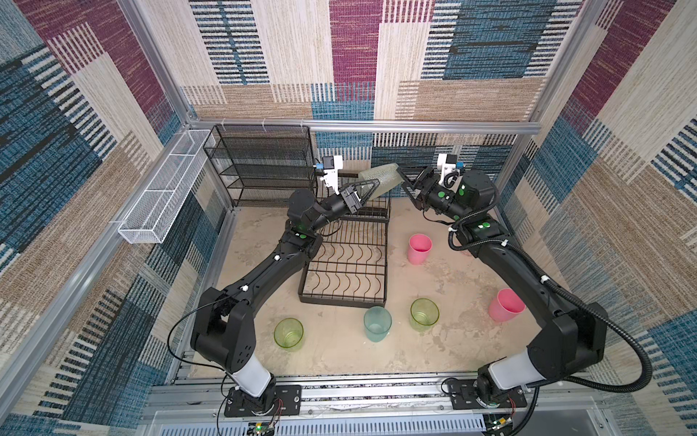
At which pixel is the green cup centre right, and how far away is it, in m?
(424, 312), 0.897 m
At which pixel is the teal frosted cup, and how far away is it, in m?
(378, 322), 0.862 m
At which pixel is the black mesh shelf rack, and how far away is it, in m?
(261, 165), 1.128 m
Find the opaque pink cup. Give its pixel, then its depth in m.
(418, 250), 0.943 m
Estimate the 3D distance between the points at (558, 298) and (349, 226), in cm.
76.7
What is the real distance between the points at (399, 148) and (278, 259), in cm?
72.6
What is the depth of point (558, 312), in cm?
43.8
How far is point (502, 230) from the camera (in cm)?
57.5
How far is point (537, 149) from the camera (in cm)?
98.2
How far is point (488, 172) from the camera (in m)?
1.18
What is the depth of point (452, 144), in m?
1.08
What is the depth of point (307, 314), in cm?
90.7
